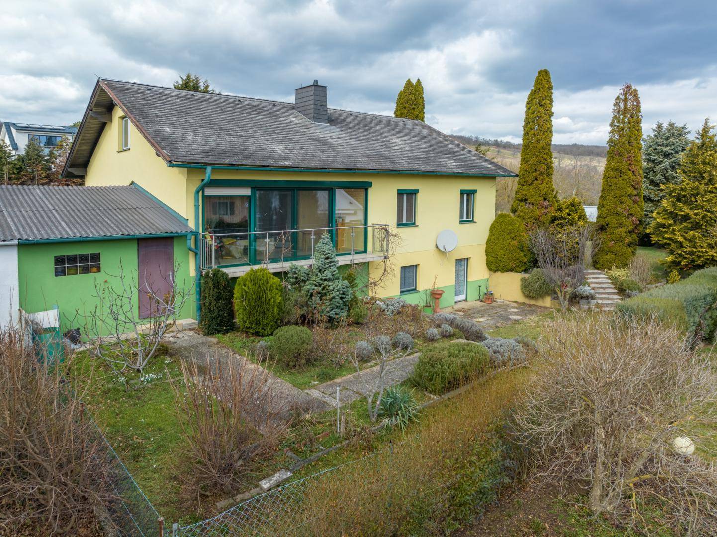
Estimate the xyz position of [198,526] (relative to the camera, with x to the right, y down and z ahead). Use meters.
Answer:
(-1.63, 2.64, 5.24)

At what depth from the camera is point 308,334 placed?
35.7 ft

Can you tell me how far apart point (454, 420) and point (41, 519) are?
4.82m

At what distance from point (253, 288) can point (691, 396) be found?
9.12m

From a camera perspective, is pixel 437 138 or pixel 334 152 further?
pixel 437 138

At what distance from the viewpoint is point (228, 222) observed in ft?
45.5

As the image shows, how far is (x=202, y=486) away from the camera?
5.98 meters

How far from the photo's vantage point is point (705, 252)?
1973 cm

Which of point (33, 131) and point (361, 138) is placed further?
point (33, 131)

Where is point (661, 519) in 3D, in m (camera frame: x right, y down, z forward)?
(3.85, 3.20, 6.53)

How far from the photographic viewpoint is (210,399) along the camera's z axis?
591 centimetres

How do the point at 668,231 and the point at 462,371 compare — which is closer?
the point at 462,371

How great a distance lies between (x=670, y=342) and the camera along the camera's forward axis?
670 cm

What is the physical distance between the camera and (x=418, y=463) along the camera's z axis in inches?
218

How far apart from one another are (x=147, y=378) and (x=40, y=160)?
66.0 feet

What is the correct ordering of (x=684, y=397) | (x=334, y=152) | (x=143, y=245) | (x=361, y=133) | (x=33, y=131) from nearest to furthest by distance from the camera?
1. (x=684, y=397)
2. (x=143, y=245)
3. (x=334, y=152)
4. (x=361, y=133)
5. (x=33, y=131)

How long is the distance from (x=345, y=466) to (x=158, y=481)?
7.92 feet

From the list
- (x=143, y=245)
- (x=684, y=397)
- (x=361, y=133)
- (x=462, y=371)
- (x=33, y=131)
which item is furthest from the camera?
(x=33, y=131)

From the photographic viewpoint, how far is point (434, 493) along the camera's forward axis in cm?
554

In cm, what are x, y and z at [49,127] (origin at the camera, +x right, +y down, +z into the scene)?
(-3240, -1486, 5381)

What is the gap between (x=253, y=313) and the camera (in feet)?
40.8

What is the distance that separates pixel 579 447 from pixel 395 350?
4691mm

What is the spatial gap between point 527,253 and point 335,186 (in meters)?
9.30
